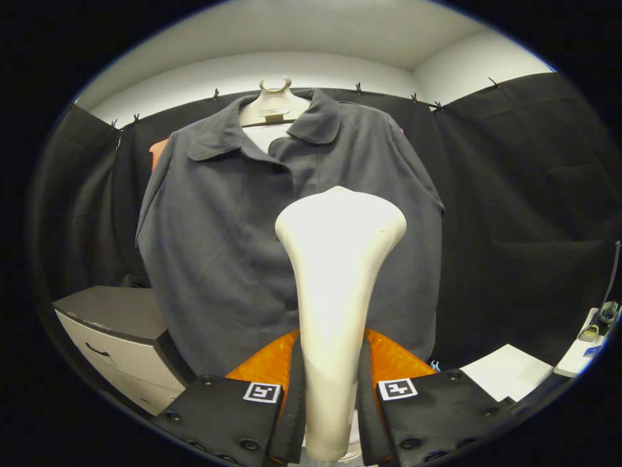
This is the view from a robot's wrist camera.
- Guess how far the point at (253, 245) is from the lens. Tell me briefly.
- Its depth is about 26 cm.
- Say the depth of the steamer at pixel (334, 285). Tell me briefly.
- 12 cm from the camera.
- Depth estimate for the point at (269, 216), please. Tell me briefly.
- 26 cm.
